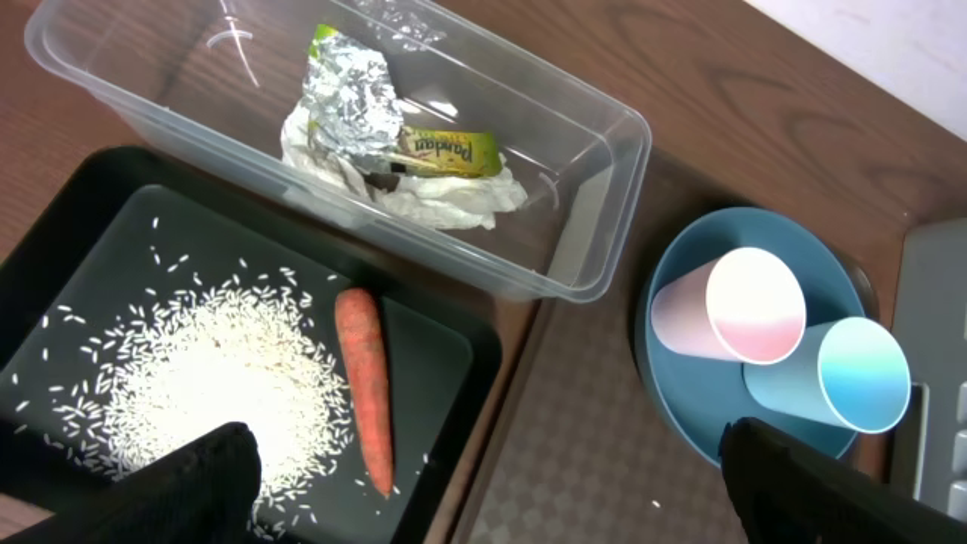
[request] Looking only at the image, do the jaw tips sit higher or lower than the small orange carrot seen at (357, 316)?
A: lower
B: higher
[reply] A
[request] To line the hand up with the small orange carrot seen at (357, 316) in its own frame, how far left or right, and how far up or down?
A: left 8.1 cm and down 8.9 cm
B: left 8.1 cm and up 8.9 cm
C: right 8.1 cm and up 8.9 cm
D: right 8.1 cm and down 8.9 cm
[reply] A
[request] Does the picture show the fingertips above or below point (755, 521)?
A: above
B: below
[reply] A
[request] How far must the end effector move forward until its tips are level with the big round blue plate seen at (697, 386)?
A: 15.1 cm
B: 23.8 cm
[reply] B
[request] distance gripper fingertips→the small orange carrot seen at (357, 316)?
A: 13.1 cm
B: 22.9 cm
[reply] B
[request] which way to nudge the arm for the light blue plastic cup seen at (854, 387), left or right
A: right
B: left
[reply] A
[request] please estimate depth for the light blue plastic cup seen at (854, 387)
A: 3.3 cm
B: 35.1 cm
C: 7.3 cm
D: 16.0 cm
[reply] B
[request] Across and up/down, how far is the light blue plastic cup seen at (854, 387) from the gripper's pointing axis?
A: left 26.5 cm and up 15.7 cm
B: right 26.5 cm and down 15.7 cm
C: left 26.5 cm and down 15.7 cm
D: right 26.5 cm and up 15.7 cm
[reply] B
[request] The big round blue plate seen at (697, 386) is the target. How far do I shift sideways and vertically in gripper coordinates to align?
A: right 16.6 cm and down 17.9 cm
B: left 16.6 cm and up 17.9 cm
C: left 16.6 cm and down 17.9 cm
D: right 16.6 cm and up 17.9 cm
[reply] A
